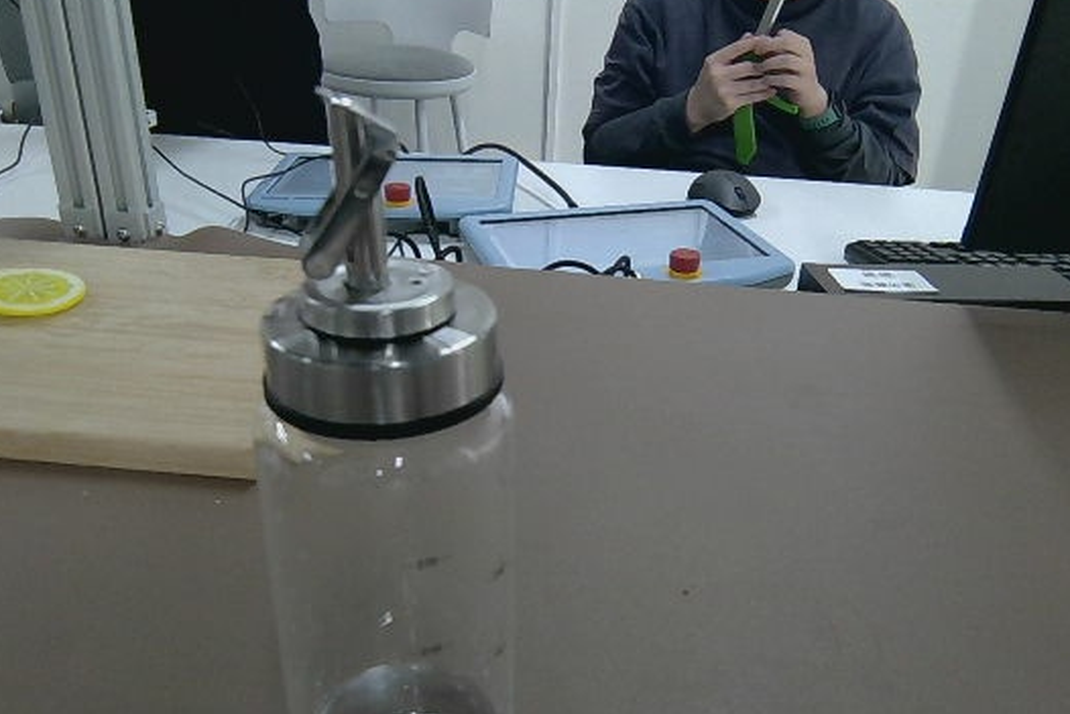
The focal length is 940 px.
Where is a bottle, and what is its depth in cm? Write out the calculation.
Location: (383, 450)
Edge pixels: (261, 505), (511, 505)
Apparent span = 511 - 261 = 250 px
Real span ≈ 5.5 cm
Distance from the camera = focal length * real span / apparent span = 940 * 5.5 / 250 = 20.7 cm
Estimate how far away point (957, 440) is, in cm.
49.5
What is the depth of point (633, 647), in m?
0.351
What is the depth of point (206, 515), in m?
0.410
